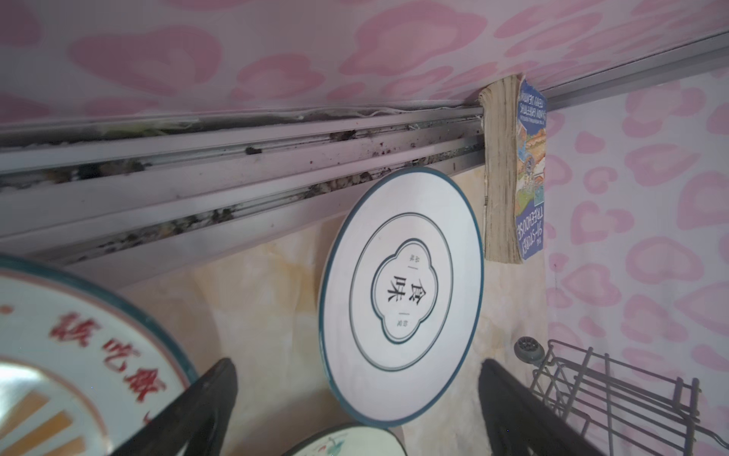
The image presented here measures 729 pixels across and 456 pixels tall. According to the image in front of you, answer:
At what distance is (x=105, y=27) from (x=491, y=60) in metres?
0.249

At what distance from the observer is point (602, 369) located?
45.9 centimetres

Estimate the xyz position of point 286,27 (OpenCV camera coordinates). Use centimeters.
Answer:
(-2.9, -8.0, 10.9)

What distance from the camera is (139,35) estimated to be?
0.302 ft

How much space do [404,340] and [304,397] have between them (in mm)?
103

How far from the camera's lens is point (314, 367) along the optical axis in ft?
0.615

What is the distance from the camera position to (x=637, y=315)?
0.403 meters

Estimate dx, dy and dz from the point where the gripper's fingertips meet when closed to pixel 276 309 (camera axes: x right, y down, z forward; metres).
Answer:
(-0.051, -0.001, 0.074)

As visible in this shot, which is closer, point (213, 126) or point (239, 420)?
point (239, 420)

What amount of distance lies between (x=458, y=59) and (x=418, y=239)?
0.143 m

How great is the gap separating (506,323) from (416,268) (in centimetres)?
22.4

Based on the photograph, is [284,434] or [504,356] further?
[504,356]

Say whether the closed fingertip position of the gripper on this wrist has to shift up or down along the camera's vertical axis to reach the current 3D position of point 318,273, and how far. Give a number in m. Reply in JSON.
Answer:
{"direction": "up", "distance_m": 0.020}

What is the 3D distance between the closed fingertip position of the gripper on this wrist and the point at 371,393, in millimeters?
141

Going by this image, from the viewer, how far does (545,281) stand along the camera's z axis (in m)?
0.452

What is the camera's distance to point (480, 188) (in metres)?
0.312

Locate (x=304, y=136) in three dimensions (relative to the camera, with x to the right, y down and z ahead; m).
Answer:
(-0.044, -0.076, 0.225)

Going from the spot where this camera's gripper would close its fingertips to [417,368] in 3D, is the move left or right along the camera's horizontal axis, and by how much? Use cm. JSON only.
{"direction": "right", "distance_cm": 6.1}

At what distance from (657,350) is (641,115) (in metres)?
0.335

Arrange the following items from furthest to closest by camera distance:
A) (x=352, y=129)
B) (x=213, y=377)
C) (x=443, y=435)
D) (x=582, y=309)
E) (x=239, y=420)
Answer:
(x=582, y=309)
(x=443, y=435)
(x=352, y=129)
(x=239, y=420)
(x=213, y=377)

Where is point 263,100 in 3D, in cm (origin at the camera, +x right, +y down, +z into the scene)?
(-6.5, -8.5, 18.2)

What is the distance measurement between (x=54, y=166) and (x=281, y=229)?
0.122 metres

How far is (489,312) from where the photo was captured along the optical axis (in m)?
0.341

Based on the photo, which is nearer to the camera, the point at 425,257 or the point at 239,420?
the point at 239,420

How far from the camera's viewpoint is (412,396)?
0.762 ft

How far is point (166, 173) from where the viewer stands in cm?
16.7

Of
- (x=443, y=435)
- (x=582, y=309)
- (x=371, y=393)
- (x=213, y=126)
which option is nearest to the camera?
(x=213, y=126)
